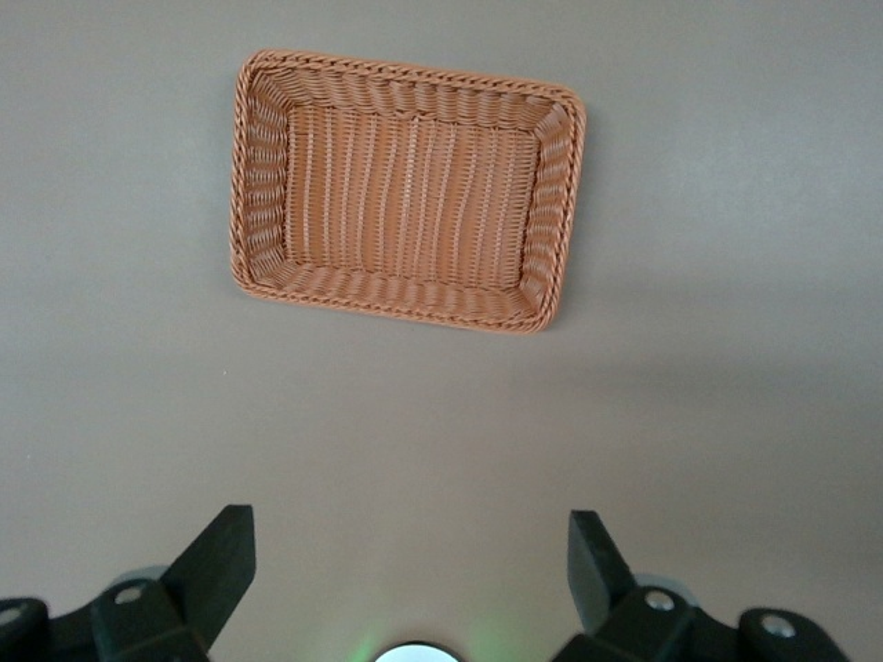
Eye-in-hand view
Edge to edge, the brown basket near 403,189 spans 10 inches.
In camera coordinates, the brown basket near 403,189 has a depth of 23 inches.
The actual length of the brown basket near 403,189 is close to 14 inches.
